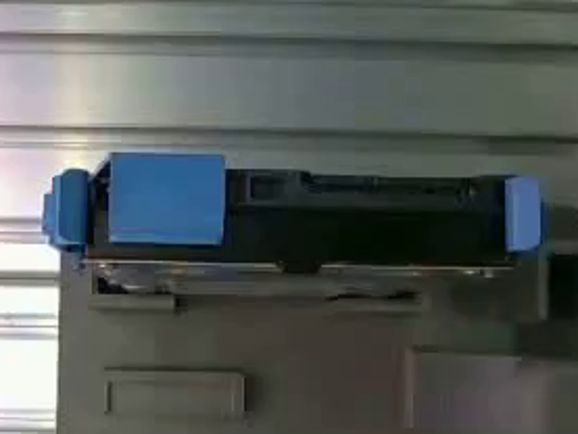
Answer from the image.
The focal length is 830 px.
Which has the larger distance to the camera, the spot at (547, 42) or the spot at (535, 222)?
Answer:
The spot at (547, 42)
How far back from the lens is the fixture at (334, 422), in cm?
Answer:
33.5 cm
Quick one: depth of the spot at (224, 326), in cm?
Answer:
33.3 cm
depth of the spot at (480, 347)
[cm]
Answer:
34.8 cm
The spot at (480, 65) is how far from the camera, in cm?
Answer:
37.2 cm
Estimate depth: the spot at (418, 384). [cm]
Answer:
33.2 cm
